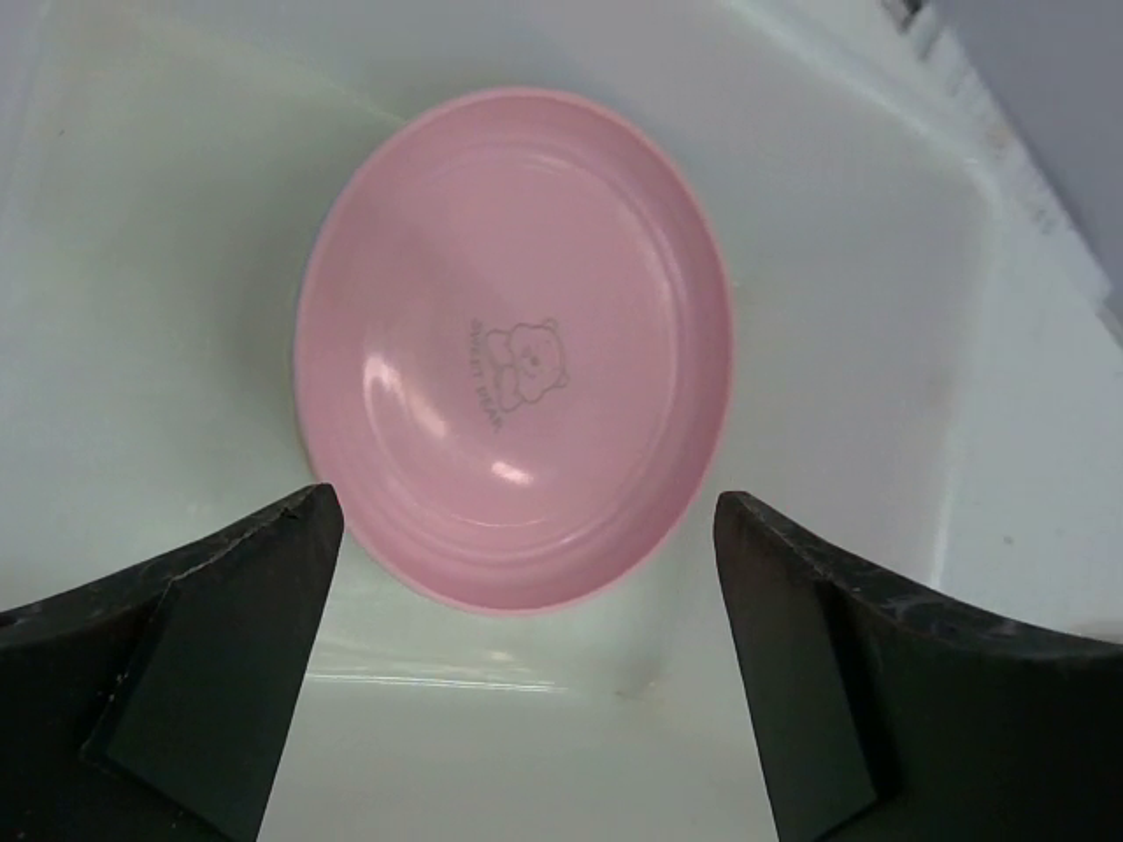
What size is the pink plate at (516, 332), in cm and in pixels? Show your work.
Real size ≈ 19.3 cm
Opposite edges: (513, 90), (513, 611)
Size in pixels = 611 - 90 = 521 px
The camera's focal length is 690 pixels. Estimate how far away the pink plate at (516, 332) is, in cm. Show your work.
Depth = focal length · real size / size in pixels = 690 · 19.3 / 521 = 25.6 cm
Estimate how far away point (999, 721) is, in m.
0.055
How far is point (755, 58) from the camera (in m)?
0.228
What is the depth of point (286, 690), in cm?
12.3
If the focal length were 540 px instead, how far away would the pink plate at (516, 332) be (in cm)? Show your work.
Depth = focal length · real size / size in pixels = 540 · 19.3 / 521 = 20.0 cm
